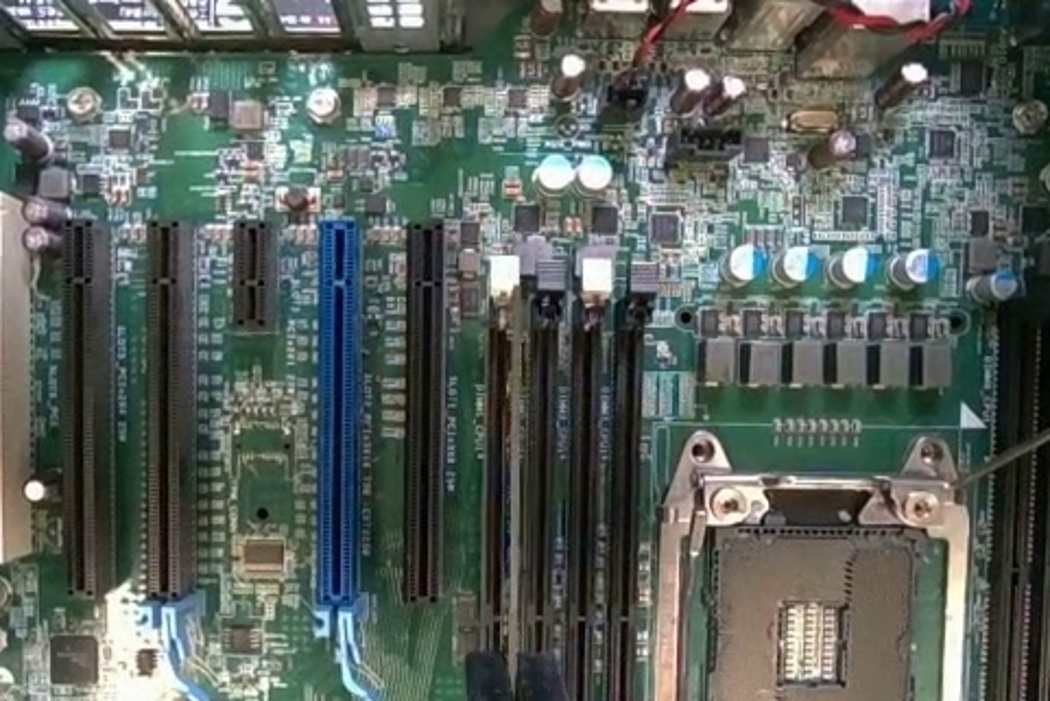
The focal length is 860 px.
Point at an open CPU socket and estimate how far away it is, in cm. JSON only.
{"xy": [815, 627], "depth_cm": 21.1}
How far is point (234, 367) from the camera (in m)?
0.212
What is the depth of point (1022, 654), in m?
0.212
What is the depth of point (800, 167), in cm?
20.8
